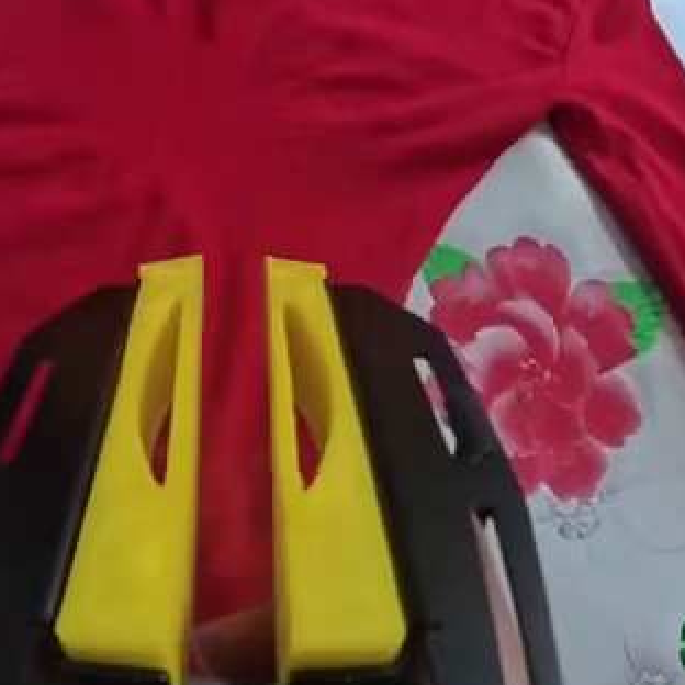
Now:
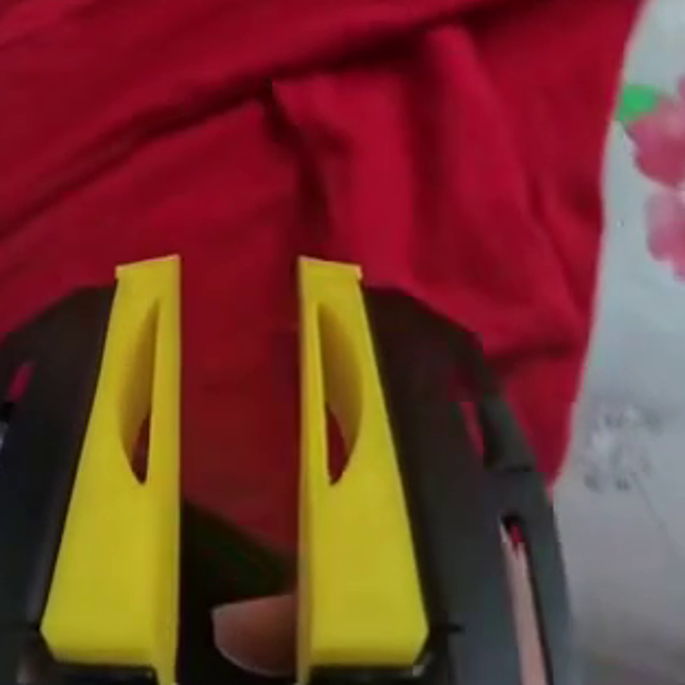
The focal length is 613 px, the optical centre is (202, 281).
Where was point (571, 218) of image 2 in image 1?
hidden
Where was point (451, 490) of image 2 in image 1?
on the gripper
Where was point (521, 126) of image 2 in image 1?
[340, 262]
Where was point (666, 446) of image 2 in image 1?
hidden
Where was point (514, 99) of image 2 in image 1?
[341, 237]
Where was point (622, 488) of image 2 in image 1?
hidden
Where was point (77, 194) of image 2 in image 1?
out of view
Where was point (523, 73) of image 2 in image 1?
[355, 215]
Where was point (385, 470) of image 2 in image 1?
moved
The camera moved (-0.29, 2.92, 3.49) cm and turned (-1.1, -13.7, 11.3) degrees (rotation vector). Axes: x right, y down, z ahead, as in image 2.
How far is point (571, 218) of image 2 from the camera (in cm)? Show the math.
Same point in image 1: hidden, so can't triangulate
Depth: about 20.9 cm
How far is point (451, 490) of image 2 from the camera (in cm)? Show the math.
Same point in image 1: it moves with the camera, so can't triangulate
Depth: about 7.2 cm
